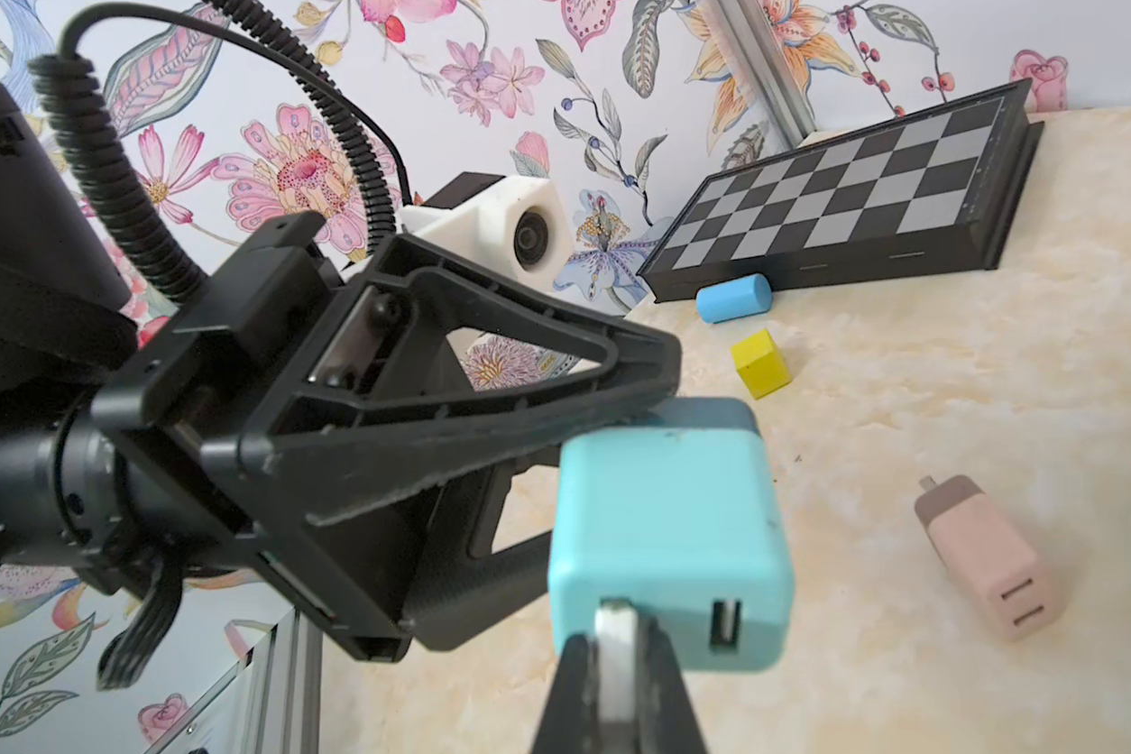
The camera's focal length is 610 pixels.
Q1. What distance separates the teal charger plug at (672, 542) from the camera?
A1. 91 millimetres

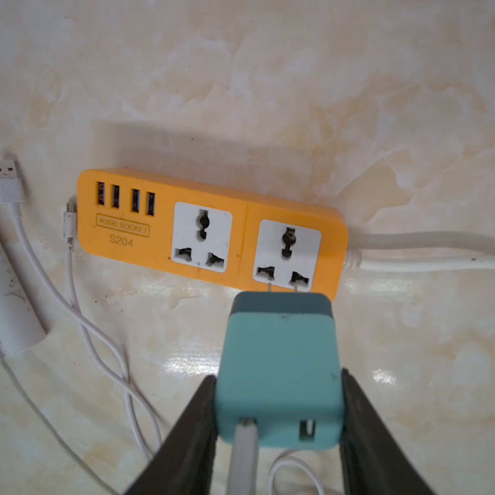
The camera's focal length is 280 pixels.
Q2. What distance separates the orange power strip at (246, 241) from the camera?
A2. 152 millimetres

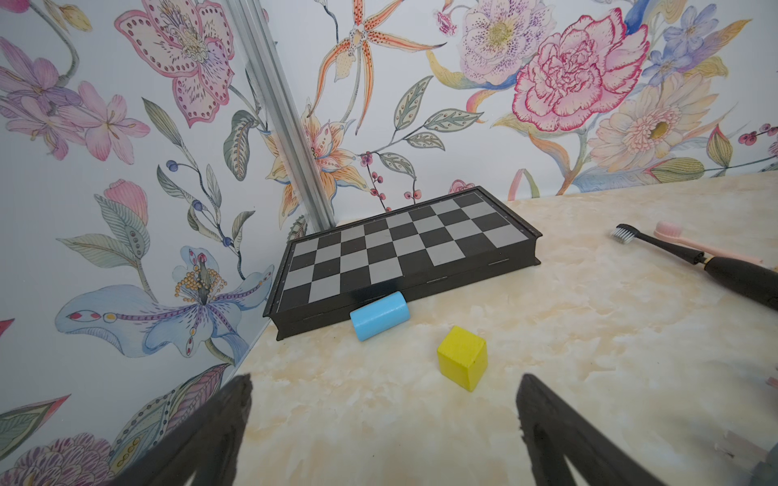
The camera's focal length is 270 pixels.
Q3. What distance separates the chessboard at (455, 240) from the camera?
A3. 328 millimetres

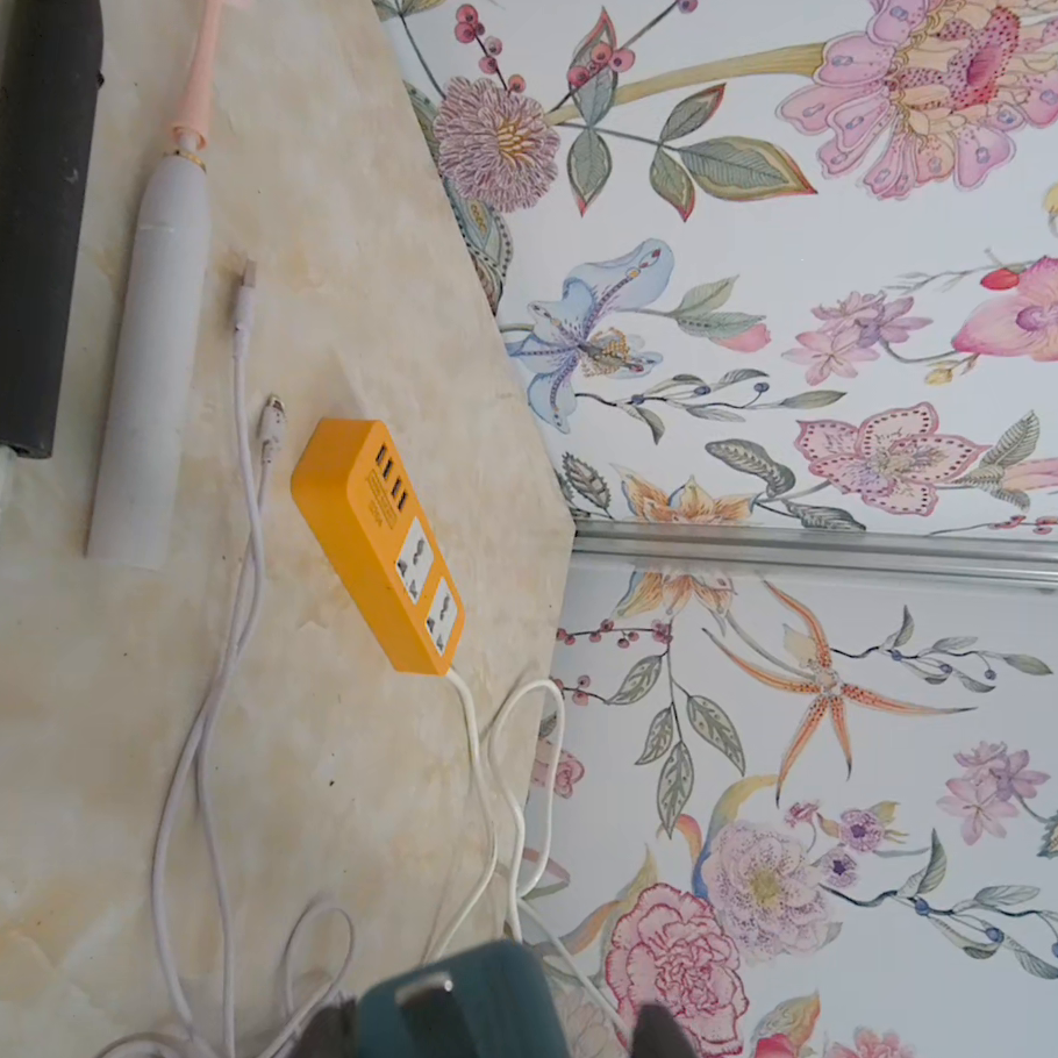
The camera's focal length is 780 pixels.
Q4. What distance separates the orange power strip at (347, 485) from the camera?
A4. 358 millimetres

